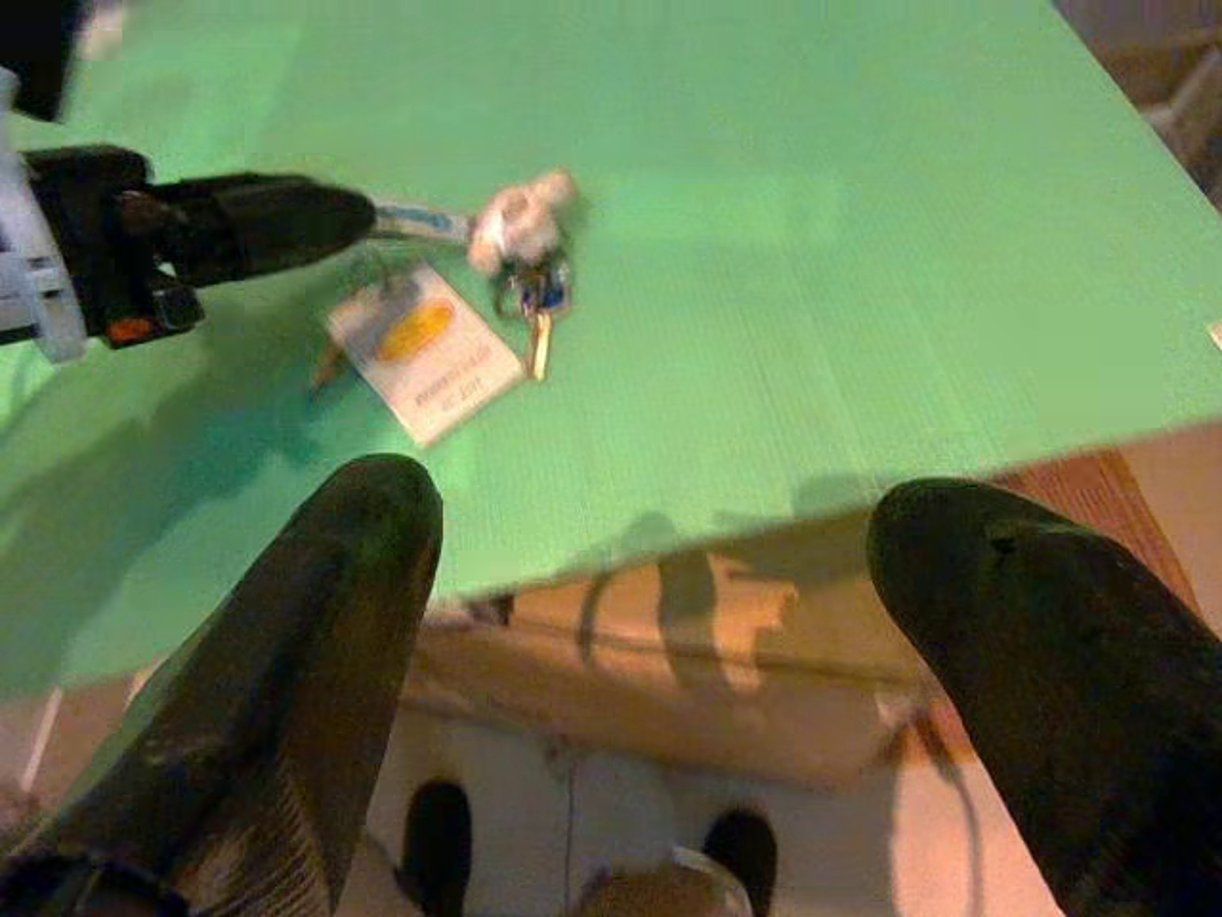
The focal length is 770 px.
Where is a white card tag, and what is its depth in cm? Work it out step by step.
Position in the image: (426, 352)
Edges: (374, 387), (471, 309)
Apparent size = √((471 - 374)² + (387 - 309)²) = 124 px
True size ≈ 5.0 cm
Depth = focal length · true size / apparent size = 770 · 5.0 / 124 = 31.0 cm
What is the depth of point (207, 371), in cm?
33.2
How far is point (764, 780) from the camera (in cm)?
69.6
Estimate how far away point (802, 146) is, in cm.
32.5
